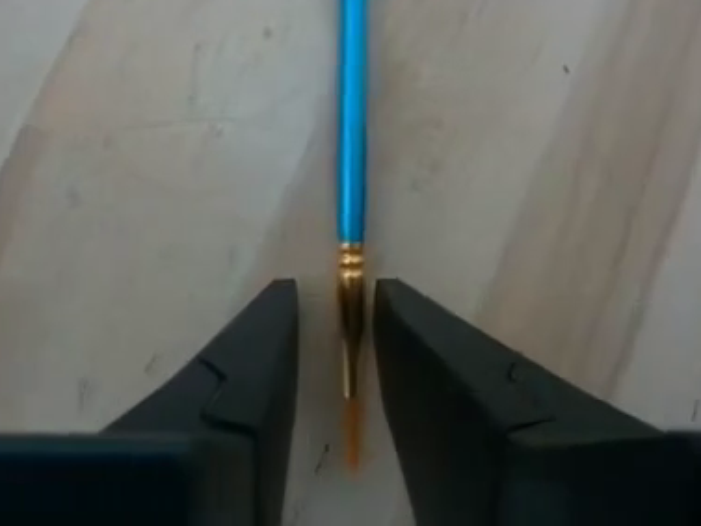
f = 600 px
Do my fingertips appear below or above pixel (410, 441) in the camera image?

Above

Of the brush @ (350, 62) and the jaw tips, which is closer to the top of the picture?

The brush @ (350, 62)

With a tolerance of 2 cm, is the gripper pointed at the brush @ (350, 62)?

No

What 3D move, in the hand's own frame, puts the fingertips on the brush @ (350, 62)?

0.1 cm to the right, 4.2 cm up, 0.5 cm forward

